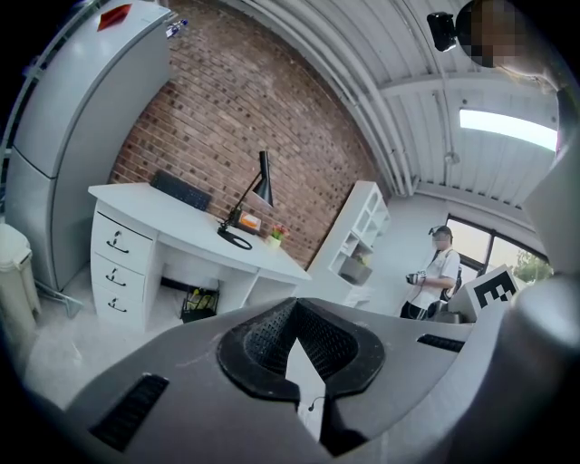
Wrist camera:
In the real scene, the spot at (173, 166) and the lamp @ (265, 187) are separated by 0.70 m, point to point.
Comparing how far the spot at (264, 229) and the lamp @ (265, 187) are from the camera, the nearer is the lamp @ (265, 187).
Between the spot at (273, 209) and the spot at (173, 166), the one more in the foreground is the spot at (173, 166).
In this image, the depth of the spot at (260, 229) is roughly 1.21 m.
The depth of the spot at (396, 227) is 2.06 m.
